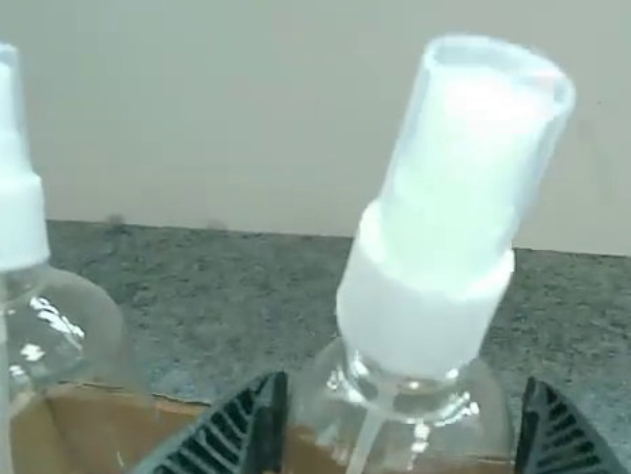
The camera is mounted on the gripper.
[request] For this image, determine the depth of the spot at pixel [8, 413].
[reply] 12.8 centimeters
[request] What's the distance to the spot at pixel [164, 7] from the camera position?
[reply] 29.1 centimeters
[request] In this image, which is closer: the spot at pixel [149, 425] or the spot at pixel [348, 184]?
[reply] The spot at pixel [149, 425]
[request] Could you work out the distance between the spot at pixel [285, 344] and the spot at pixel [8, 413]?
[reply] 13.7 centimeters
